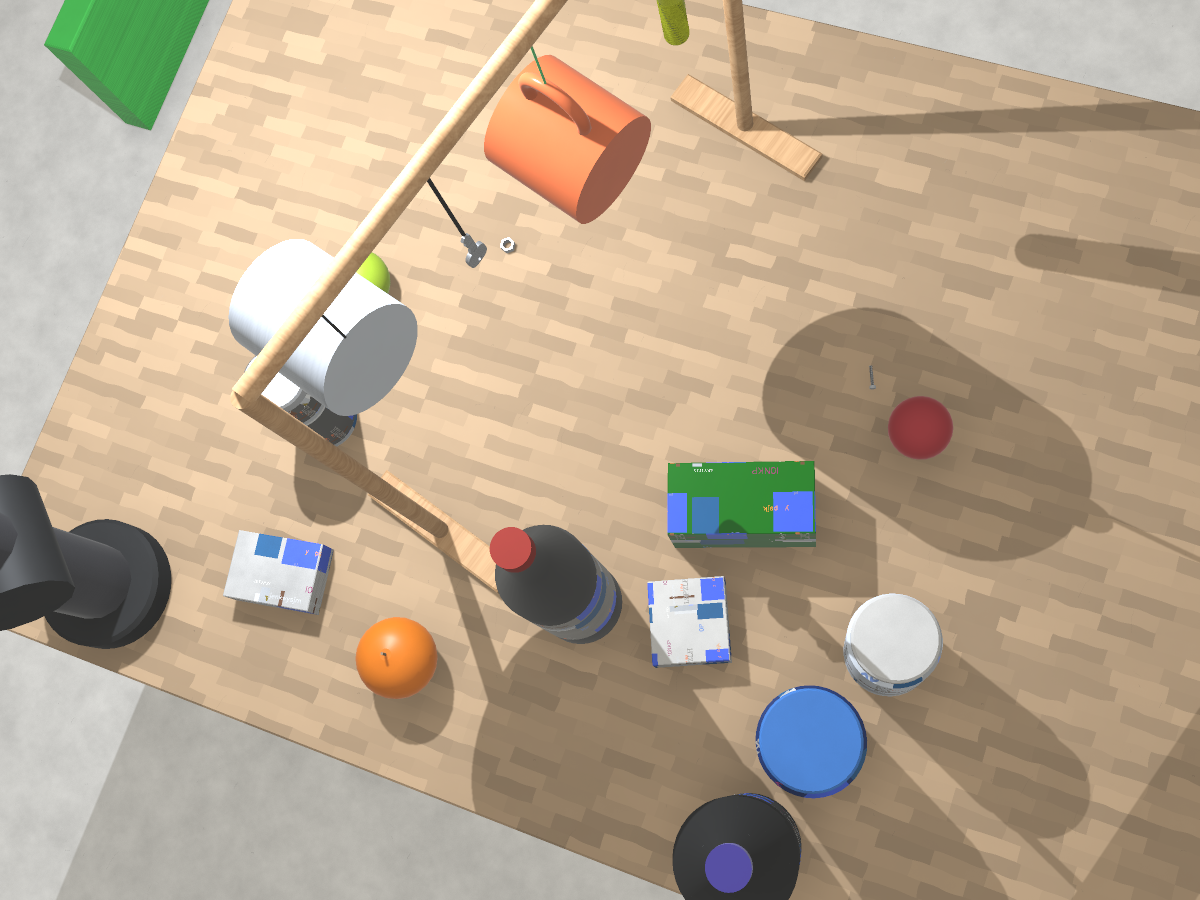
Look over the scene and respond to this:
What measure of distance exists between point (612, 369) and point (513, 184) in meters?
0.22

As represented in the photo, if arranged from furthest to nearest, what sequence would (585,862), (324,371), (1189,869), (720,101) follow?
(585,862)
(720,101)
(1189,869)
(324,371)

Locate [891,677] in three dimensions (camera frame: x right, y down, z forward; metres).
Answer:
(0.228, 0.178, 1.047)

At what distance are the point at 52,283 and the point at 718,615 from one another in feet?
5.00

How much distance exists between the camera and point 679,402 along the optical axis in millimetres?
1261

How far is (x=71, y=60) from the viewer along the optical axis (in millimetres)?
2061

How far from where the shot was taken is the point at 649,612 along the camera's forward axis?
1.19 metres

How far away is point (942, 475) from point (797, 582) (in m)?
0.16

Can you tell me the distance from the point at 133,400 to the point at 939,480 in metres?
0.79

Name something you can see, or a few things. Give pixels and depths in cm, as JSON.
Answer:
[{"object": "jar", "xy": [811, 741], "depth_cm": 104.0}, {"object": "mug", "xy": [325, 352], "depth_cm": 88.6}]

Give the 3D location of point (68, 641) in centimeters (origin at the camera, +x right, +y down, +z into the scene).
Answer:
(-51.5, 18.5, 129.8)

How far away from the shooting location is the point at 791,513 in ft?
3.77

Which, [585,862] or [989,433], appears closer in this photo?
[989,433]

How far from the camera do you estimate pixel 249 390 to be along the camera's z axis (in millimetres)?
813

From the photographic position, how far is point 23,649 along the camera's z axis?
208.5 centimetres

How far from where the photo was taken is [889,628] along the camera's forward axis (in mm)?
1056

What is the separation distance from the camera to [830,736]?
1.04 m
